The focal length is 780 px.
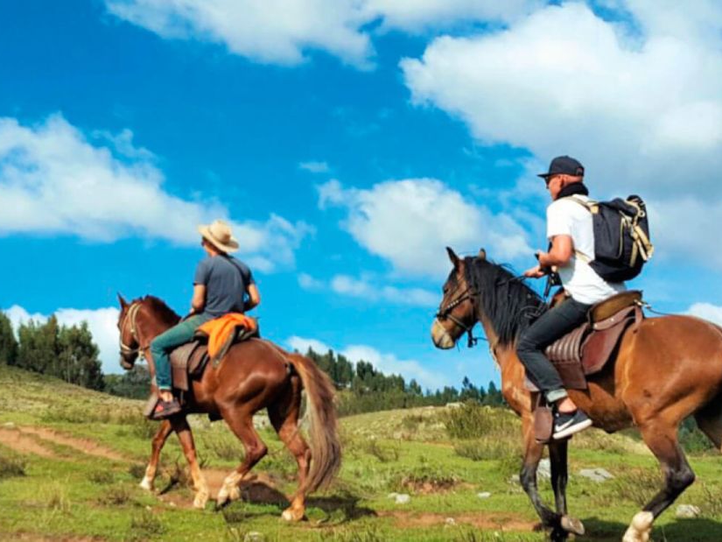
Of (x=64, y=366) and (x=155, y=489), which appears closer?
(x=155, y=489)

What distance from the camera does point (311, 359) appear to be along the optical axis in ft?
34.8

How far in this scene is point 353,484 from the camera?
42.8 feet

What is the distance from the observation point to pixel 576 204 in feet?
25.0

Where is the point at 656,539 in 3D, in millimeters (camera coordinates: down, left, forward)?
(2940, -3236, 8499)

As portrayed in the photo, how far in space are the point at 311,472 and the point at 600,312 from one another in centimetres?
417

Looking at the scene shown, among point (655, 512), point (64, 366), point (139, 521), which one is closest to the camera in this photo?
point (655, 512)

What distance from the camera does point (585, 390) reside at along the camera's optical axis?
7.49m

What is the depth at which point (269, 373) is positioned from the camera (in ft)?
32.8

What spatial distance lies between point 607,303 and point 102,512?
627cm

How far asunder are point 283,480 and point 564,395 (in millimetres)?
6979

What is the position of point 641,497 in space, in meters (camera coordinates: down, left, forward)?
(3.32, -4.11, 11.38)

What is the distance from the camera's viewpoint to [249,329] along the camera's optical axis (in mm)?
10423

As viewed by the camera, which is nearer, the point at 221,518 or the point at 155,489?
the point at 221,518

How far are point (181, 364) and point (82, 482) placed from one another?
2705mm

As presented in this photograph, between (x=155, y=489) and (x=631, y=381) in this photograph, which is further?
(x=155, y=489)

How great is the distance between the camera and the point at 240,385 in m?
9.96

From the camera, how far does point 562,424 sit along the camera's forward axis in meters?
7.71

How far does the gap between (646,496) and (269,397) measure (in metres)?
5.81

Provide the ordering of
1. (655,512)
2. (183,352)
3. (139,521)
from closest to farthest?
1. (655,512)
2. (139,521)
3. (183,352)

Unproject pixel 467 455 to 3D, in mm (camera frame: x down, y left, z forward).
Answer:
(3953, -2286, 16729)

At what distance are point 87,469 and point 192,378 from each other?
12.1ft

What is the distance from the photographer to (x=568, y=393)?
7658mm
